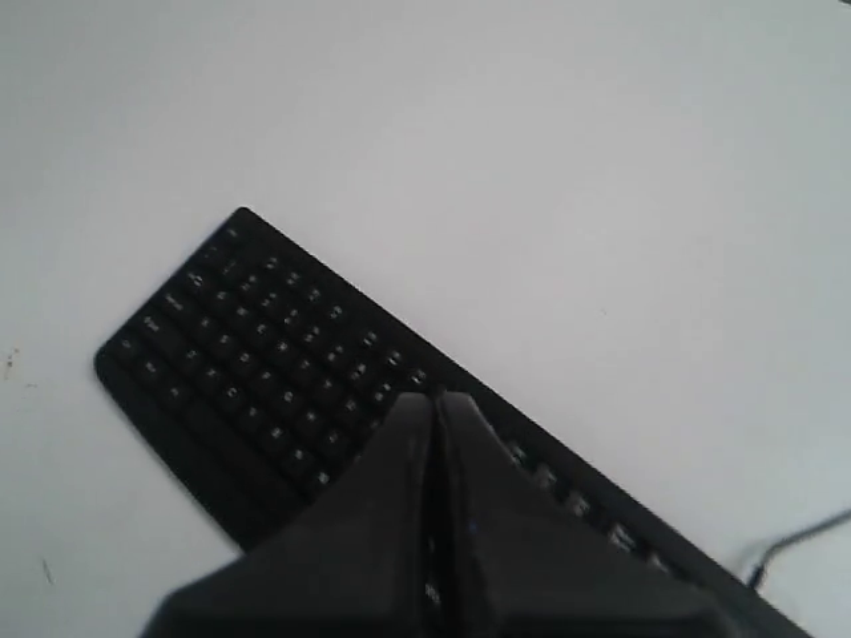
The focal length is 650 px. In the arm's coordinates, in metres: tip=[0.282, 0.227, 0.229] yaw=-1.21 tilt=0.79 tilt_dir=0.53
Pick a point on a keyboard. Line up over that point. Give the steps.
Keyboard: pixel (266, 379)
Where the gripper would land: (496, 548)
Offset right in the picture ≈ -0.130 m
Offset up in the picture ≈ 0.091 m
Picture right, in the arm's axes = (cos(yaw), sin(yaw)) = (cos(-1.21), sin(-1.21)) = (0.353, -0.936)
Picture up, in the arm's axes = (-sin(yaw), cos(yaw)) = (0.936, 0.353)
Move = offset right × picture right + offset up × picture up = -0.130 × (0.353, -0.936) + 0.091 × (0.936, 0.353) = (0.039, 0.154) m
Target = tip + move = (0.282, 0.227) + (0.039, 0.154) = (0.321, 0.381) m
Length of the move = √(0.039² + 0.154²) = 0.159 m
Lined up before the move (within 0.02 m)? 0.159 ≥ 0.02, so no
